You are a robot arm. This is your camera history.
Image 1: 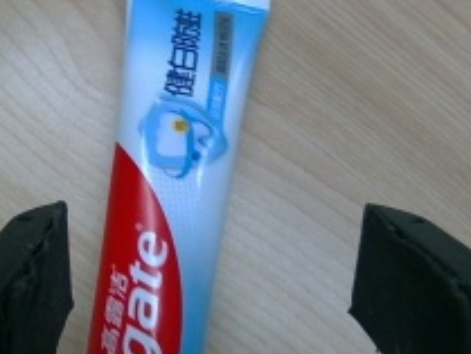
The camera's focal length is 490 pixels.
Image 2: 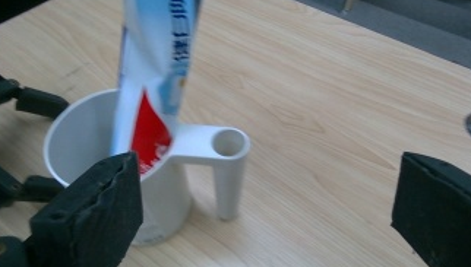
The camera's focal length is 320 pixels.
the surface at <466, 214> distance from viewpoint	0.066 meters
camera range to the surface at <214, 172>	0.195 meters
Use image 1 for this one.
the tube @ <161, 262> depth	0.162 meters
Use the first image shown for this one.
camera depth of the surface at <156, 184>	0.167 meters
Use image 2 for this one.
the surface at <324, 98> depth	0.338 meters
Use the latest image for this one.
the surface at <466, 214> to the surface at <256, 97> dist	0.279 meters
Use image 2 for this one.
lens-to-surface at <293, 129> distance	0.313 meters
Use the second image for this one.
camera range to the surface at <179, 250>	0.238 meters
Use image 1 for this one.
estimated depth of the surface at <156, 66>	0.180 meters
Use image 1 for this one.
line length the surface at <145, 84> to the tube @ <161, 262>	0.064 meters
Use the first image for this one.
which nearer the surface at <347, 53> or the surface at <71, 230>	the surface at <71, 230>
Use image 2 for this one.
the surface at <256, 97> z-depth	0.338 meters
